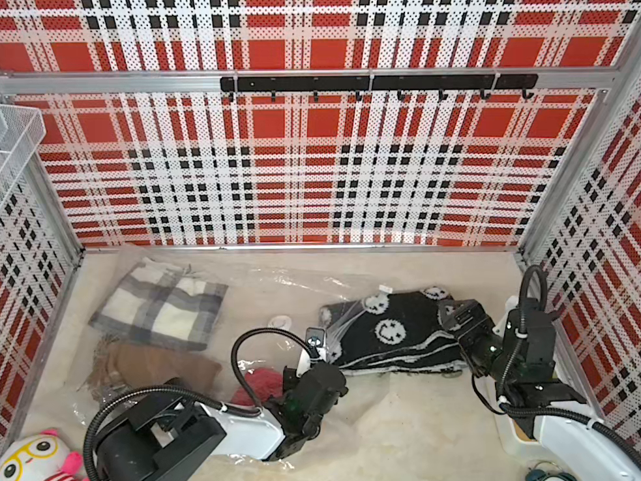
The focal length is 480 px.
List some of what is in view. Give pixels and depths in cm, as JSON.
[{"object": "pink striped plush toy", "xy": [36, 474], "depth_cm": 79.0}]
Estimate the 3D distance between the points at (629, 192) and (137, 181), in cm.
103.3
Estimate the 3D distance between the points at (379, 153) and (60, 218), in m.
0.78
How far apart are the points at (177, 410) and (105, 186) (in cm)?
75.2
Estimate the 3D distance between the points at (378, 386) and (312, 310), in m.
0.22
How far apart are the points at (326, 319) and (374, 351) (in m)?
0.12
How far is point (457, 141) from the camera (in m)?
1.05
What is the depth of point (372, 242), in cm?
128.3
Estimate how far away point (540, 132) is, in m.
1.02
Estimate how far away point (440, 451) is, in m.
0.90
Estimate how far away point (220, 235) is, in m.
1.28
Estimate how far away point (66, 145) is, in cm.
103.5
